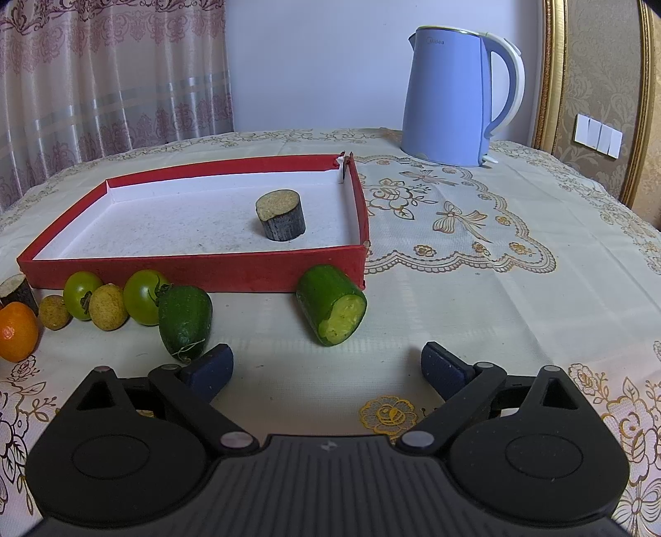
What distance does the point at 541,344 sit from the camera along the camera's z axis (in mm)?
155

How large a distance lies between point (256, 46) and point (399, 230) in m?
1.198

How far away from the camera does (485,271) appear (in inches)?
8.47

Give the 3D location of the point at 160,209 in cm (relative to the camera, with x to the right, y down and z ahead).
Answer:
(-18.5, -7.3, 29.8)

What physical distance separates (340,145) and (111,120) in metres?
0.867

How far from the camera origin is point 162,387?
7.3 cm

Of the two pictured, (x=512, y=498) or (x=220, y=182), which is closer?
(x=512, y=498)

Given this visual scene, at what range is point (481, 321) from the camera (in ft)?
0.572

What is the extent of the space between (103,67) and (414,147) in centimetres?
103.0

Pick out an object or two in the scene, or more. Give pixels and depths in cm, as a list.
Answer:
- red tray (198, 271): 17.9 cm
- blue kettle (457, 95): 37.6 cm

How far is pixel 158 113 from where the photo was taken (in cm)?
91.1

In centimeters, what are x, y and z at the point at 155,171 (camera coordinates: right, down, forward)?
(-21.1, -12.7, 31.9)

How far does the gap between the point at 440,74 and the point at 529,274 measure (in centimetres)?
33.9

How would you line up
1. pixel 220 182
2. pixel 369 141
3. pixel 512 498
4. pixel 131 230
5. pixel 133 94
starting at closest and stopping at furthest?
pixel 512 498 < pixel 131 230 < pixel 220 182 < pixel 369 141 < pixel 133 94

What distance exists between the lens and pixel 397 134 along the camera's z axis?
1.920 ft

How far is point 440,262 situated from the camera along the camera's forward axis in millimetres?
224

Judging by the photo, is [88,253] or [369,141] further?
[369,141]

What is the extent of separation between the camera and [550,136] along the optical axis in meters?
0.656
